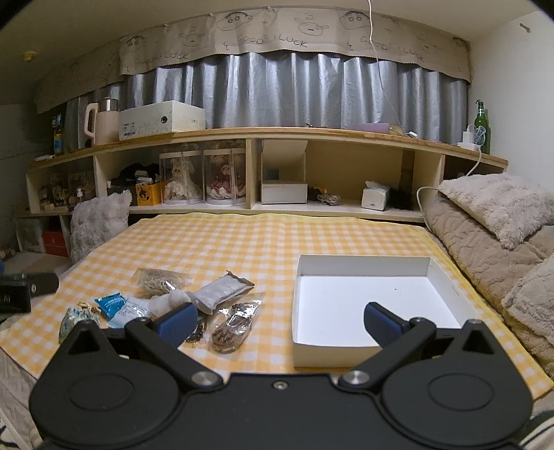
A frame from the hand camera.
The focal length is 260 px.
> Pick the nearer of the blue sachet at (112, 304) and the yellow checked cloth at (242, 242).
blue sachet
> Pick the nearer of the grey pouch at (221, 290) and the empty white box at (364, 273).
grey pouch
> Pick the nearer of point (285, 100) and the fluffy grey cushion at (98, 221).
fluffy grey cushion at (98, 221)
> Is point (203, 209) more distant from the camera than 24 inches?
yes
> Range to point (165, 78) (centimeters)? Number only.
99.0
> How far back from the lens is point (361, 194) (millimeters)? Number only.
1079
